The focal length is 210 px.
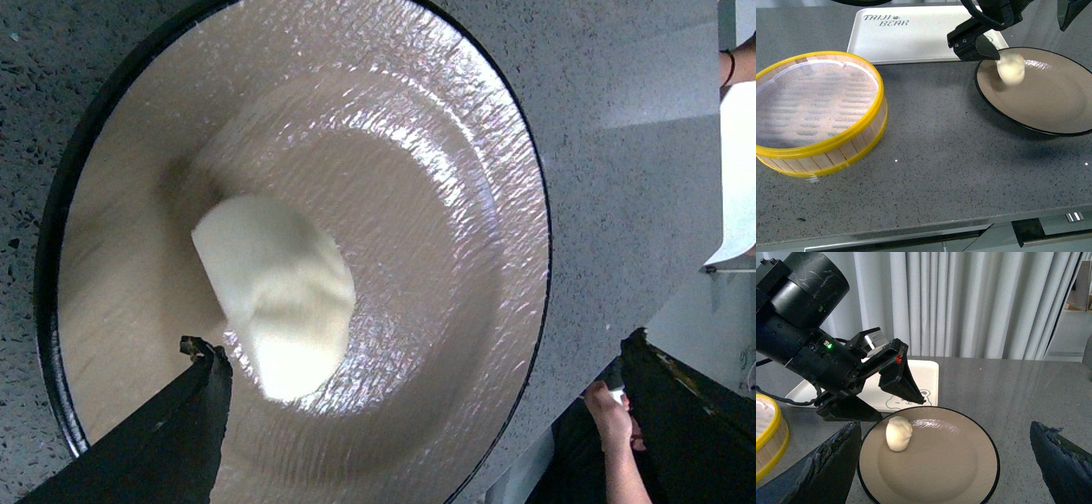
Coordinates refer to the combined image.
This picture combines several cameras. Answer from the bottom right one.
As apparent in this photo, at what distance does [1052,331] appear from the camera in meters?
0.695

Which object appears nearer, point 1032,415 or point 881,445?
point 881,445

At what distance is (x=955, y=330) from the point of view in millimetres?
721

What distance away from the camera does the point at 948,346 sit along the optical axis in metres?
0.734

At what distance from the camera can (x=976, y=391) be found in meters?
0.569

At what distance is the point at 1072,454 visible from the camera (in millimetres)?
75

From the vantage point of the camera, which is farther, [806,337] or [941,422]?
[941,422]

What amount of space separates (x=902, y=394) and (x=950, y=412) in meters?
0.181

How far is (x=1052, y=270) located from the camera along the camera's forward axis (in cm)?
58.2

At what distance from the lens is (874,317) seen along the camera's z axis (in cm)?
68.8

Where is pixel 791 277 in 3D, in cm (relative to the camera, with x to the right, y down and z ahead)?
(-12.2, -9.5, 19.0)

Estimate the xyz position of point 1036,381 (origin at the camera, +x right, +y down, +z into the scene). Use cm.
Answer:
(33.2, 0.4, 61.6)

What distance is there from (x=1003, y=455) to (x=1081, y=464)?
0.336 m

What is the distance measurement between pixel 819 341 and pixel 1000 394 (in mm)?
462

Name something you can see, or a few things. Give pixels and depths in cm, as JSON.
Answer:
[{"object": "bun", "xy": [899, 433], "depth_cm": 35.0}, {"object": "plate", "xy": [940, 466], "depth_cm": 34.4}]

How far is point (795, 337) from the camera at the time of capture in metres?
0.208

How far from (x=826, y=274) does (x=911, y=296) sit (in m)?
0.472

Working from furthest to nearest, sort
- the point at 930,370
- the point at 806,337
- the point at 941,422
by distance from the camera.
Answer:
the point at 930,370 → the point at 941,422 → the point at 806,337
